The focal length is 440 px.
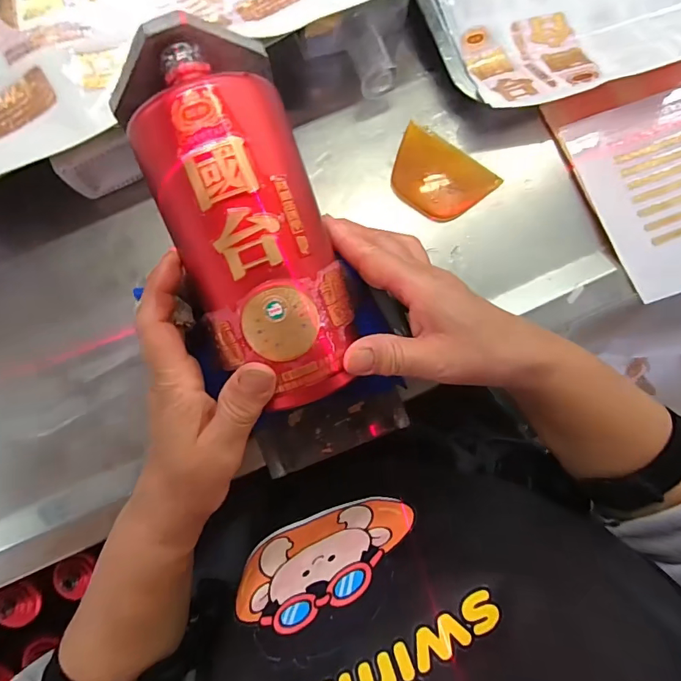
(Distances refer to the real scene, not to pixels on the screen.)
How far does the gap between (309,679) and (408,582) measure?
2.47 inches

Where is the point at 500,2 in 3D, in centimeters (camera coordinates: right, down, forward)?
(13.6, -28.8, 37.1)

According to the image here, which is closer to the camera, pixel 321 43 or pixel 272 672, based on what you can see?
pixel 272 672

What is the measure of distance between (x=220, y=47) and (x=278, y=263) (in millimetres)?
135

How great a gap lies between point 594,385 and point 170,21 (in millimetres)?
300

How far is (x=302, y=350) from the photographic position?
0.23 m

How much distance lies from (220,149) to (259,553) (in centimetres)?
24.9

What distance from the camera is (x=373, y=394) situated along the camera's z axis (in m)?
0.32

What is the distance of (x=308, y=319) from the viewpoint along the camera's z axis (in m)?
0.23

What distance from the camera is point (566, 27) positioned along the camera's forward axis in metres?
0.37

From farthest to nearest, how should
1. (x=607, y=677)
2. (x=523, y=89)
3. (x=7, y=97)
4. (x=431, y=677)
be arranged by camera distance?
(x=523, y=89)
(x=7, y=97)
(x=431, y=677)
(x=607, y=677)

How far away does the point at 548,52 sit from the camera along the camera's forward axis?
14.20 inches

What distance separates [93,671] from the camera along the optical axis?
24.1cm

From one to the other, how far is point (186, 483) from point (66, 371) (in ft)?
0.67

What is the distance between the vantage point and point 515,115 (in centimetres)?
36.6

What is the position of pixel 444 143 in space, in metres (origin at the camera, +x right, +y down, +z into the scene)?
(0.084, -0.158, 0.351)

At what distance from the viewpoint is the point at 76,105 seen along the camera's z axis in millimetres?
286

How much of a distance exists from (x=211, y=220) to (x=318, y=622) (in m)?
0.21

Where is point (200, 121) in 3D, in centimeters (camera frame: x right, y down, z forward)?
(-6.6, -10.3, 20.6)

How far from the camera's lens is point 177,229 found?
232mm

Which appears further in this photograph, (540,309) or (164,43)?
(540,309)

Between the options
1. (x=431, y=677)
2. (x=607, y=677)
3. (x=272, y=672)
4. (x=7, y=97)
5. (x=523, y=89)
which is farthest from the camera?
(x=523, y=89)

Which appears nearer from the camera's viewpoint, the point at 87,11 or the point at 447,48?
the point at 87,11
